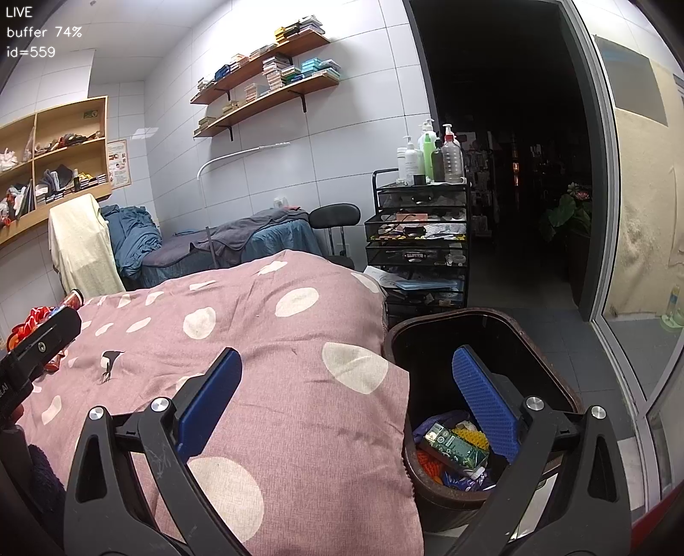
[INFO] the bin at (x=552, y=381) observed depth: 22.8cm.
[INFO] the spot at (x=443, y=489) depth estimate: 15.3cm.
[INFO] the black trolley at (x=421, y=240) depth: 76.5cm.
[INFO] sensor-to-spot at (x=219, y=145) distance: 173.3cm.
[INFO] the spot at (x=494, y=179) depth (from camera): 272.7cm.
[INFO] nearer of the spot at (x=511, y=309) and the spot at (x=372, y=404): The spot at (x=372, y=404).
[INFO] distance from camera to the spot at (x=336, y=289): 41.5cm.
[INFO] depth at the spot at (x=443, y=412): 45.8cm.
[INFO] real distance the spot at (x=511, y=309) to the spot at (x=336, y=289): 151.6cm.
